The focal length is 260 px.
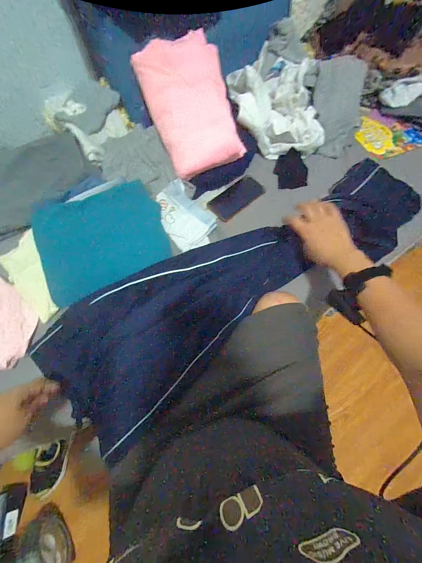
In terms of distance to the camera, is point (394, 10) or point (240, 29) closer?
point (240, 29)

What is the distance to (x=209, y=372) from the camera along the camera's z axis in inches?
18.39

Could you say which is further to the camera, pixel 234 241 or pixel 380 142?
pixel 380 142

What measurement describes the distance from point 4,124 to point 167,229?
1.695 feet

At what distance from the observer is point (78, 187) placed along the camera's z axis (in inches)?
24.39

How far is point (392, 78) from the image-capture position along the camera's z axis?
80.6 cm

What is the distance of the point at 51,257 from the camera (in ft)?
1.814

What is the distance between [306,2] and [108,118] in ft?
2.442

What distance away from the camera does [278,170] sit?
0.722 metres

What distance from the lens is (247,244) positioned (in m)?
0.633

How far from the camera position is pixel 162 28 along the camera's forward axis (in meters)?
0.699

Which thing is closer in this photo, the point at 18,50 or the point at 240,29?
the point at 18,50

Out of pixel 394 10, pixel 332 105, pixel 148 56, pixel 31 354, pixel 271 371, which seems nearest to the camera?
pixel 271 371

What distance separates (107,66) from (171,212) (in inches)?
19.13

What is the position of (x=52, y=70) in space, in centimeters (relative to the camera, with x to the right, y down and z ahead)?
(-41.6, -55.3, 68.0)

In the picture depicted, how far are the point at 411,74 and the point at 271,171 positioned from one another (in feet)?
1.828

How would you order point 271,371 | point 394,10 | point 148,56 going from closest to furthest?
point 271,371 < point 148,56 < point 394,10

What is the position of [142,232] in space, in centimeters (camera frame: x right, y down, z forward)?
(-16.4, -11.7, 62.5)

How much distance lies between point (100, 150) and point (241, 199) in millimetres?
393

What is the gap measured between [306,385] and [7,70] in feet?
3.193

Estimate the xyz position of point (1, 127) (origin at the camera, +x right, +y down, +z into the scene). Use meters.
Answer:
(-0.548, -0.403, 0.679)

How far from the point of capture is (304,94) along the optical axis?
72.1cm

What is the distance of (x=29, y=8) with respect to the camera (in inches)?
23.78
